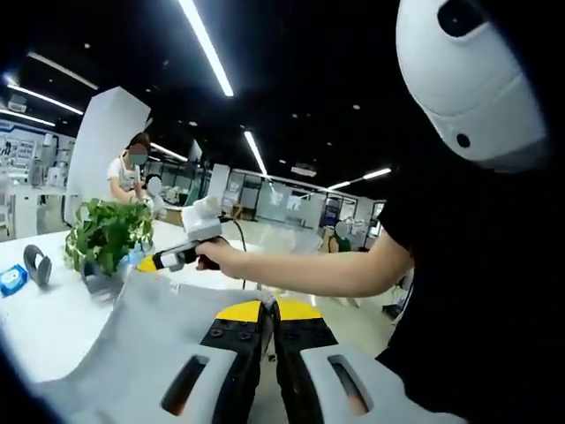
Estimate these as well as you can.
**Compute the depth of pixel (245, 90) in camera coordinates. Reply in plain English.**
The depth is 2.36 meters.

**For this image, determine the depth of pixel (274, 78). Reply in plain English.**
2.03 meters, roughly.

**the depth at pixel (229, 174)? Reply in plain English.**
The camera is 5.37 meters from pixel (229, 174).

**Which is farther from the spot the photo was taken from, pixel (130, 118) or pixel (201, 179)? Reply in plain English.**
Pixel (130, 118) is deeper.

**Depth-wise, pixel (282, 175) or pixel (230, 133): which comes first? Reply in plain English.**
The closer one is pixel (230, 133).

